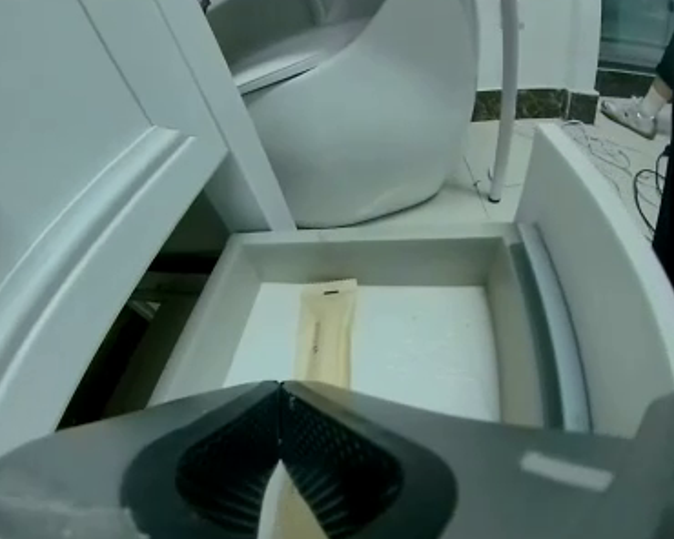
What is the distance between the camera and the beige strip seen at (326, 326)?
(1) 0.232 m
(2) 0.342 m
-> (1)
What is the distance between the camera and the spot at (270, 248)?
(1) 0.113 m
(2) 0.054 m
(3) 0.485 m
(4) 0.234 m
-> (4)
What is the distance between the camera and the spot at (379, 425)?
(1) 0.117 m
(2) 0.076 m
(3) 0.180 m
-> (2)
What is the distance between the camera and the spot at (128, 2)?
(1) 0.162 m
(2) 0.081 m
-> (2)
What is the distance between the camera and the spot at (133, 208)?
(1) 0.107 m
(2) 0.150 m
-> (1)
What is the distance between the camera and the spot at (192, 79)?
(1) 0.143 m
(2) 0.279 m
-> (1)
